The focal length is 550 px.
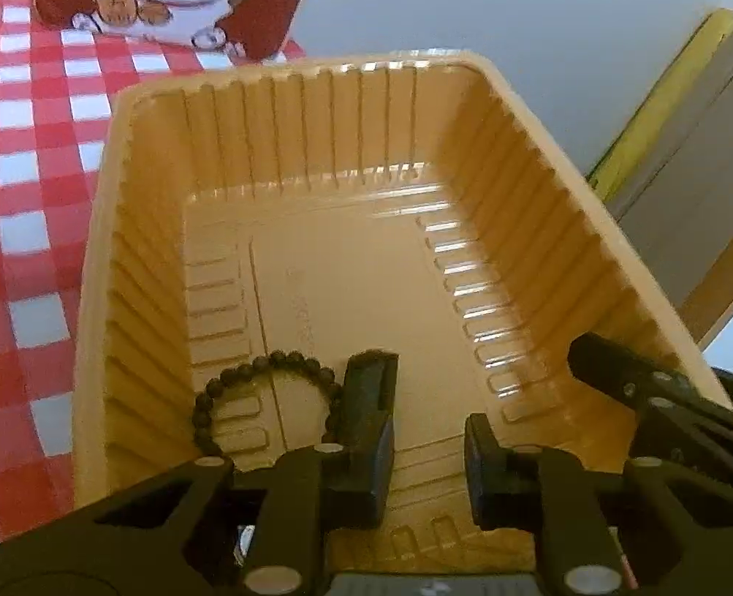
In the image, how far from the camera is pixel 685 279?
1.285m

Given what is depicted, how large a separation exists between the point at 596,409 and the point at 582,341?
3.5 centimetres

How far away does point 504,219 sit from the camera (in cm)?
27.3

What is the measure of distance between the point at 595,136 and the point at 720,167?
0.352m

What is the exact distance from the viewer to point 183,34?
15.38 inches

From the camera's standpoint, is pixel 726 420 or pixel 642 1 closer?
pixel 726 420

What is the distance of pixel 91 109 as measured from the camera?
0.317m

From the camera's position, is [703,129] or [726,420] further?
[703,129]

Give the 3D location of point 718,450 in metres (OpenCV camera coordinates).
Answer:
(0.093, 0.042, 0.119)

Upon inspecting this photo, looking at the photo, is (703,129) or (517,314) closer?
(517,314)

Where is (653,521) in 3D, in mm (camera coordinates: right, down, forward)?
(43, 34, 69)

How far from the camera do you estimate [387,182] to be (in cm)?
31.7

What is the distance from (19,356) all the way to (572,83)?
3.878ft

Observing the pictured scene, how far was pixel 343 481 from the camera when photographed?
94 mm

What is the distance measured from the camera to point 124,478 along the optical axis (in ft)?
0.489

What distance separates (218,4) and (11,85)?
0.175 meters

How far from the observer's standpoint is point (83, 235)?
0.256 meters
